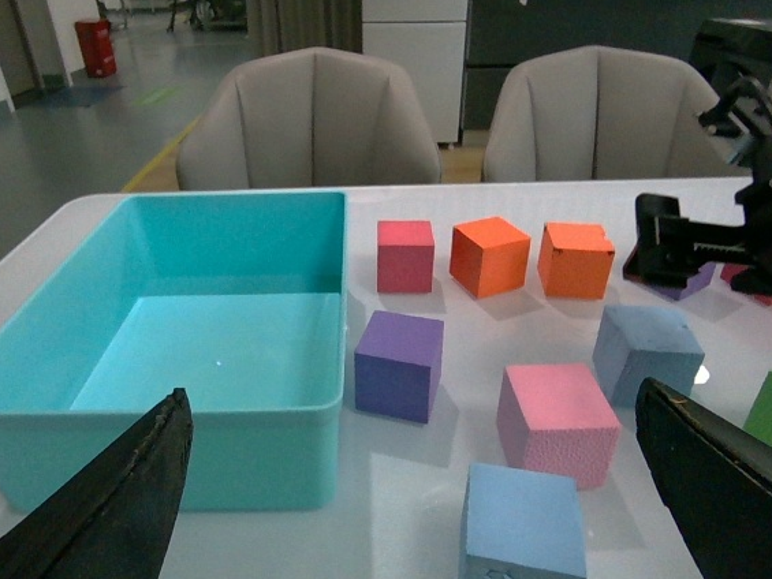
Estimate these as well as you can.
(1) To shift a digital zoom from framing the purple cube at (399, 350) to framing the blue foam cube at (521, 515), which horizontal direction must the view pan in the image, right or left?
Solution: right
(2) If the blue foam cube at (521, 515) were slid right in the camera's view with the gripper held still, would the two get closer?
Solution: no
